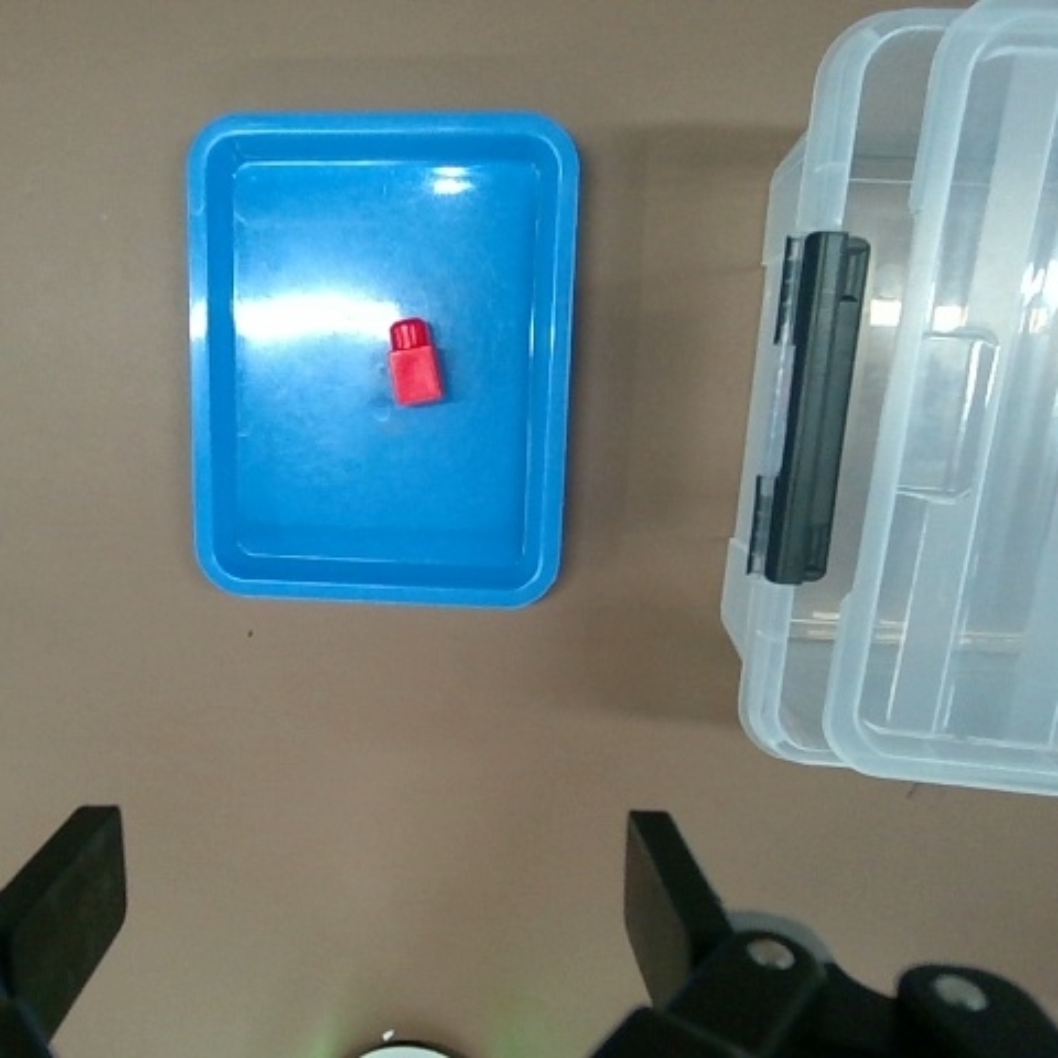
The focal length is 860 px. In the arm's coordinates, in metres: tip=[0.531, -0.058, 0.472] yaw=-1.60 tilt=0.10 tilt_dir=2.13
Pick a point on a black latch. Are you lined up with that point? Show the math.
Black latch: pixel (807, 406)
Going straight down, the gripper lands at: (468, 530)
Offset right in the picture ~ 0.180 m
Offset up in the picture ~ 0.086 m
Picture right, in the arm's axes = (cos(yaw), sin(yaw)) = (cos(-1.60), sin(-1.60)) = (-0.029, -1.000)
Picture up, in the arm's axes = (-sin(yaw), cos(yaw)) = (1.000, -0.029)
Move = offset right * picture right + offset up * picture up = 0.180 * (-0.029, -1.000) + 0.086 * (1.000, -0.029) = (0.081, -0.182) m
New position = tip + move = (0.531, -0.058) + (0.081, -0.182) = (0.612, -0.240) m
Length of the move = sqrt(0.081**2 + (-0.182)**2) = 0.199 m
Lined up (within 0.02 m)? 0.199 >= 0.02, so no
